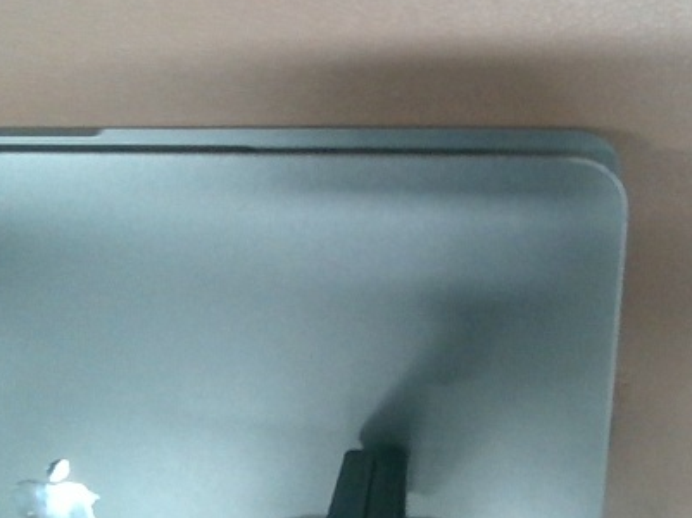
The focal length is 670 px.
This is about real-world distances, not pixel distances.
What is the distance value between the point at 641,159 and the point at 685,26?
0.029 metres

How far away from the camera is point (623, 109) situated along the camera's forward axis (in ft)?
0.459

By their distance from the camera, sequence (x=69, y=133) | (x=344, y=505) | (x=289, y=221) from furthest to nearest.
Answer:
1. (x=69, y=133)
2. (x=289, y=221)
3. (x=344, y=505)

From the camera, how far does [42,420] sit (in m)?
0.206

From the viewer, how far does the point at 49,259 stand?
0.613 feet

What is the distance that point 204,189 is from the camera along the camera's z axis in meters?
0.166

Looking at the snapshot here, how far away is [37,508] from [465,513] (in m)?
0.134

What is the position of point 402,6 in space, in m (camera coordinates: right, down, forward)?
(0.013, -0.056, 0.147)

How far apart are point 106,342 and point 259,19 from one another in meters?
0.095

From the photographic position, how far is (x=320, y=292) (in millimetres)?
165

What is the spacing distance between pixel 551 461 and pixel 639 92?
9.1 cm

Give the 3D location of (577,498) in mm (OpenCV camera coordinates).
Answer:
(59, 61, 165)

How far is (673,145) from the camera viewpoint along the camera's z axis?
139mm

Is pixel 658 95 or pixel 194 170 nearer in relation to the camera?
pixel 658 95

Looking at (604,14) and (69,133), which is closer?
(604,14)

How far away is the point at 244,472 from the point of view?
0.619ft

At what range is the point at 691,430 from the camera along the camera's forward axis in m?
0.159

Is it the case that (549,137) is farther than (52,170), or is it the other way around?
(52,170)

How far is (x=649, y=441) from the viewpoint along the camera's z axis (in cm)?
16.3

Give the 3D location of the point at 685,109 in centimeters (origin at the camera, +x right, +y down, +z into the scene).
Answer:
(7.3, -3.2, 13.6)

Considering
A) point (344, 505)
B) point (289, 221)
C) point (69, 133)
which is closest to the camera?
point (344, 505)

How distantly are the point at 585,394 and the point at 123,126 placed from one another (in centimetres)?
13.4

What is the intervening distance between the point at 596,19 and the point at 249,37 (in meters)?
0.079
